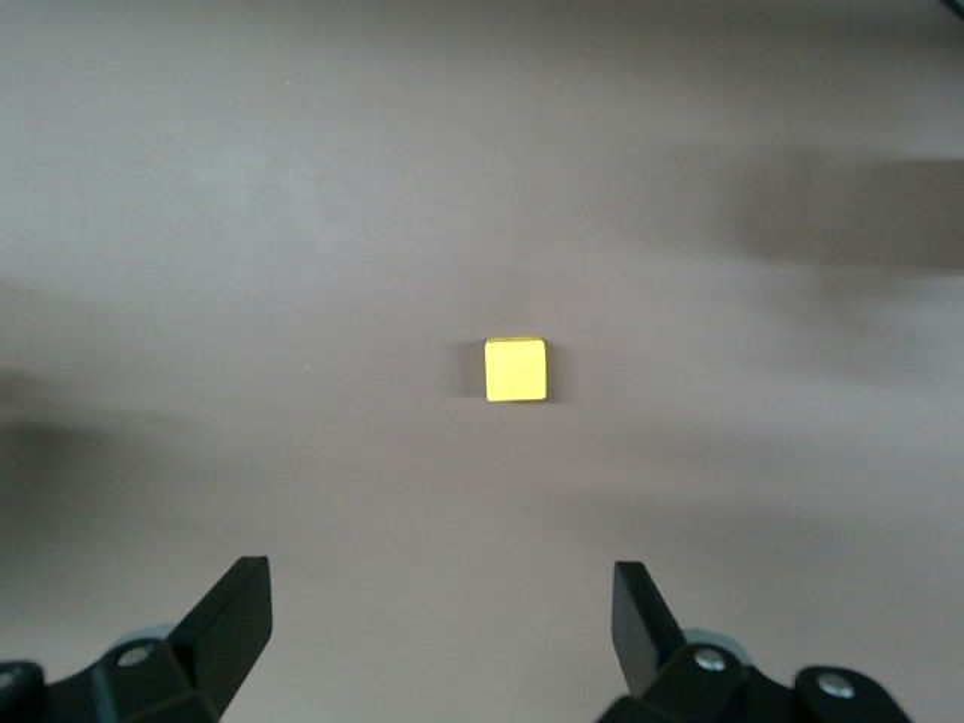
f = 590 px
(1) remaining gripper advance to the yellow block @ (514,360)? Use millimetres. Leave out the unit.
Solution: 331
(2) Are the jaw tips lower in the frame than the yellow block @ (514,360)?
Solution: yes
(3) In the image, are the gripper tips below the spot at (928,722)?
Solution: no
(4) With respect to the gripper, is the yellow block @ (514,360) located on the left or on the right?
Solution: right
